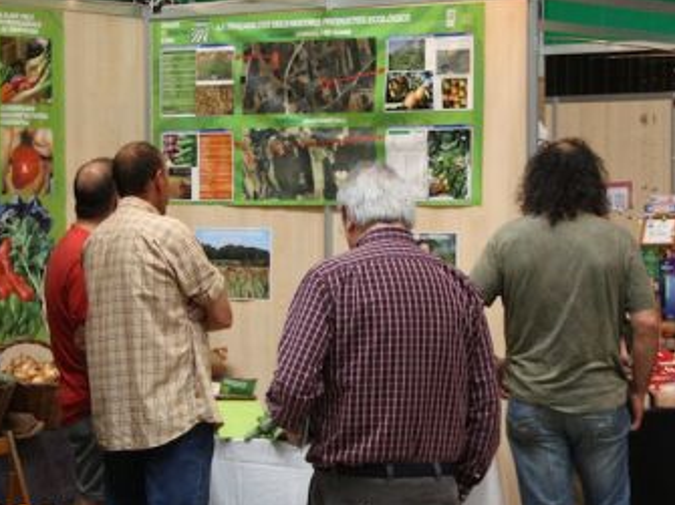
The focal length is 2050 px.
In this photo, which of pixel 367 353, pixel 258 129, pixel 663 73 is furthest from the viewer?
pixel 663 73

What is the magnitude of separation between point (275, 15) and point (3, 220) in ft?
4.02

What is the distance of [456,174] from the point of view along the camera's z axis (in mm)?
7074

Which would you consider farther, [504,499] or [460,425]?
[504,499]

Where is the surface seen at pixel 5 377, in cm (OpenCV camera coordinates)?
(-95, 36, 587)

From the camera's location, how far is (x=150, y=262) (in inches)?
231

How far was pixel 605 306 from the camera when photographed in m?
6.24

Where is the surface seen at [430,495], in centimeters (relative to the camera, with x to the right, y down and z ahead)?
(21, 54, 455)

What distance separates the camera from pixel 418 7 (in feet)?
23.4

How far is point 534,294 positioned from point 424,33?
128cm

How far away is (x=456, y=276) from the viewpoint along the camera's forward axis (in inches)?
183

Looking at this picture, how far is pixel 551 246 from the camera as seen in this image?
6231mm

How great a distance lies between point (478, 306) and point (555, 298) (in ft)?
5.06

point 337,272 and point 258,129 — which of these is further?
point 258,129

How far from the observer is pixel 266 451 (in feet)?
21.8

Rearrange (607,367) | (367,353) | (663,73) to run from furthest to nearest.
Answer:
(663,73), (607,367), (367,353)

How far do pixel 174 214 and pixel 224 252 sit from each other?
25cm

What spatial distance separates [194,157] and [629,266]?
6.87ft

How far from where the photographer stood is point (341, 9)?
7.29 m

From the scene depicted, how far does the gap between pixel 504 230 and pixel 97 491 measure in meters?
1.51

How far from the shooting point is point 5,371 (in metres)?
6.58

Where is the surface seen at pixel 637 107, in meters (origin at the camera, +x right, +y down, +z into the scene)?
(1.81, -0.87, 12.36)
